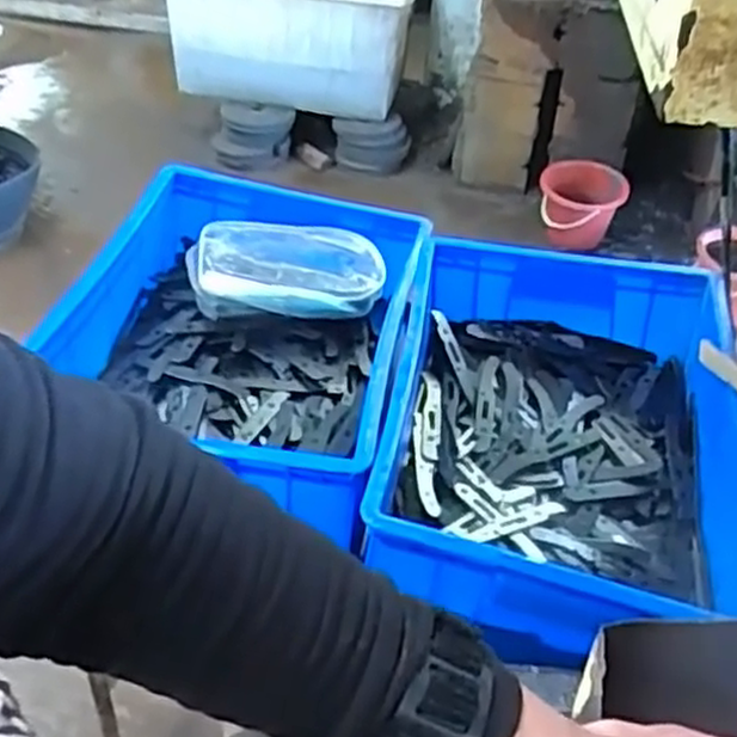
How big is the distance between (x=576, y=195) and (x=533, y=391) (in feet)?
4.551

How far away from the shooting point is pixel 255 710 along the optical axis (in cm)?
34.1

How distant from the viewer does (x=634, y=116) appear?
6.609 ft

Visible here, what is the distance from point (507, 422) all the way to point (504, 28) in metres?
1.549

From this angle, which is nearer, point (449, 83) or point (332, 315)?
point (332, 315)

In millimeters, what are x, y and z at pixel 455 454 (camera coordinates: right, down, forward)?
(78, 75, 777)

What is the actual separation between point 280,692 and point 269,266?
583mm

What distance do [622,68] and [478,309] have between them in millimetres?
1288

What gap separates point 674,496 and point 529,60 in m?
1.569

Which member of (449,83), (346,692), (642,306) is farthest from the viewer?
(449,83)

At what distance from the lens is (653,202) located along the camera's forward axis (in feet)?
7.054

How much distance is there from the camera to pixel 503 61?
214.1cm

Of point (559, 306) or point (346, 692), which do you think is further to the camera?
point (559, 306)

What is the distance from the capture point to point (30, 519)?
0.886 feet

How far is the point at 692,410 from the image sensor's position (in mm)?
834

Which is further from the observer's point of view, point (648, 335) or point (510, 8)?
point (510, 8)

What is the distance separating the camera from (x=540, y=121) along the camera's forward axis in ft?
7.458

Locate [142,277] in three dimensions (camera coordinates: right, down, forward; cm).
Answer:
(-23.3, -9.5, 89.4)

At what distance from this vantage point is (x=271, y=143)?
2345 mm

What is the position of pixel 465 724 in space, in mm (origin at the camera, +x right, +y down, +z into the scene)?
(37, 133, 335)

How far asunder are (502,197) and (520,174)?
0.265m

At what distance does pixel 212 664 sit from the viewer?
32.2 cm

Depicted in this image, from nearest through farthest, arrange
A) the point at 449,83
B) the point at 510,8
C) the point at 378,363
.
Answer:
1. the point at 378,363
2. the point at 510,8
3. the point at 449,83
